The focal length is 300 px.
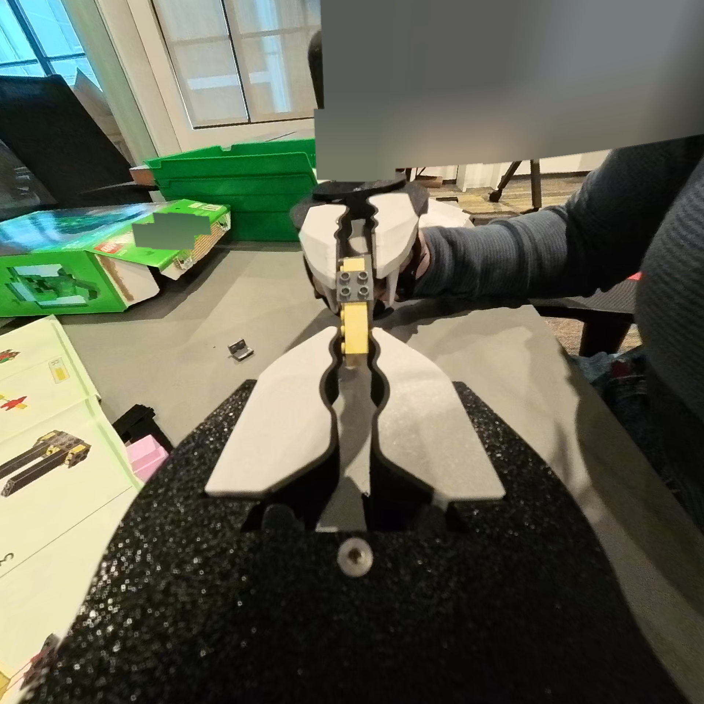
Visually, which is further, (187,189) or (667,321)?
(187,189)

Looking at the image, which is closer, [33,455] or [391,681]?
[391,681]

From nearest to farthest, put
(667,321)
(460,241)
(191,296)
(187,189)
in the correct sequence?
1. (667,321)
2. (460,241)
3. (191,296)
4. (187,189)

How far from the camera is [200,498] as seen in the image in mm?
62

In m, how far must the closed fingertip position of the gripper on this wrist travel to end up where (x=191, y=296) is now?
0.320

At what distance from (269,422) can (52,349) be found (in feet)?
1.189

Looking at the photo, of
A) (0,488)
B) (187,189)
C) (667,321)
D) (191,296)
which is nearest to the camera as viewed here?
(667,321)

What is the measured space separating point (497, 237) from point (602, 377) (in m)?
0.172

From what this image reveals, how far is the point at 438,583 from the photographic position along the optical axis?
47 mm

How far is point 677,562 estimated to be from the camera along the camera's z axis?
0.453 feet

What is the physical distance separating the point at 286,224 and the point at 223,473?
0.490 m

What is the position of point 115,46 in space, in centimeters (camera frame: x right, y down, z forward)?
(-220.4, -284.7, 275.5)

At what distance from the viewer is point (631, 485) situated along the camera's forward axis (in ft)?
0.543

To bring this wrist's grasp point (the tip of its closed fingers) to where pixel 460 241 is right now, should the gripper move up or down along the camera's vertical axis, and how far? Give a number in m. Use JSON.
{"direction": "up", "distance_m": 0.096}

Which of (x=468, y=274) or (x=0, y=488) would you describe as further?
(x=468, y=274)

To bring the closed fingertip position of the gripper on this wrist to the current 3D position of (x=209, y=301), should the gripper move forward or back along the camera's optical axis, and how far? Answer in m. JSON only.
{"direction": "forward", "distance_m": 0.223}

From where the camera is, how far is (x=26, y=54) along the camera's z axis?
300.3 centimetres

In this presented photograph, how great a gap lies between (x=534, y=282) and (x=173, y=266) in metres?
0.396

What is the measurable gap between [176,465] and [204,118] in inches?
182.51

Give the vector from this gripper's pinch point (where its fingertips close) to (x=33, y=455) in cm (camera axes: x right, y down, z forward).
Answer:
(-20.3, 7.5, 4.4)

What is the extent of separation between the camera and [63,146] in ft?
3.250

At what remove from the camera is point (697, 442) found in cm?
17.0

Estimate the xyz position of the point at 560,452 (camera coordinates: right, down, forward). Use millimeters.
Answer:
(130, 63, 184)

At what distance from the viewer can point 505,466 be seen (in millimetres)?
69

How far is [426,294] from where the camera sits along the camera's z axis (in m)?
0.308

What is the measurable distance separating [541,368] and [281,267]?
34.9cm

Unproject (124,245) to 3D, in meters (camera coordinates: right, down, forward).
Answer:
(-0.254, -0.119, 0.329)
